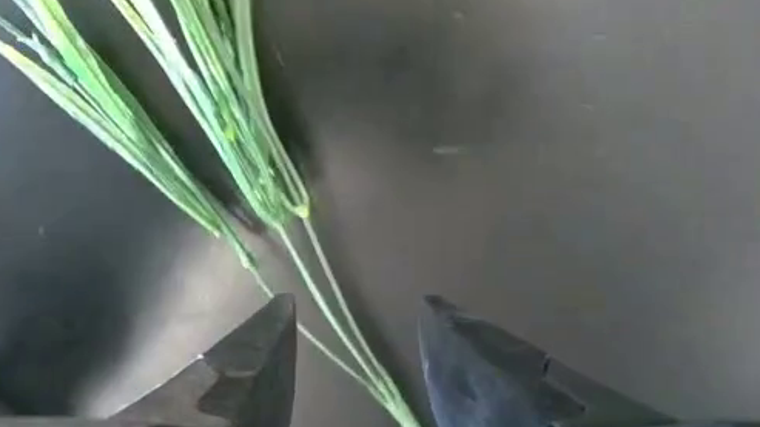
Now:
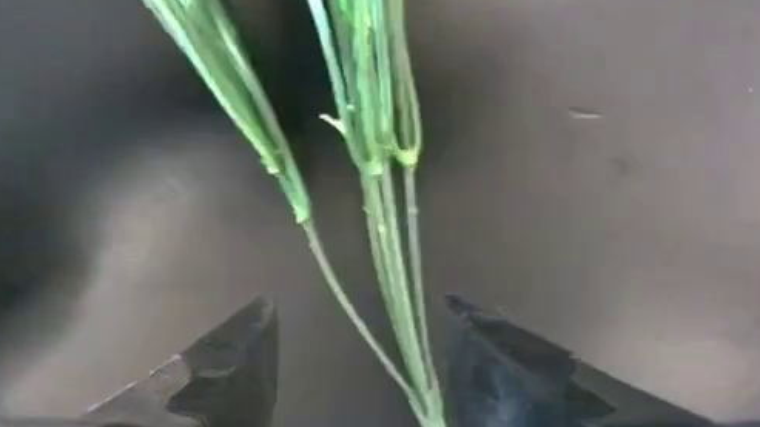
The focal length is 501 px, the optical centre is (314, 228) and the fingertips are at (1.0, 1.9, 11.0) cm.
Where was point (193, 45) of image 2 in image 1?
[143, 164]
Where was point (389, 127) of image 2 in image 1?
[276, 190]
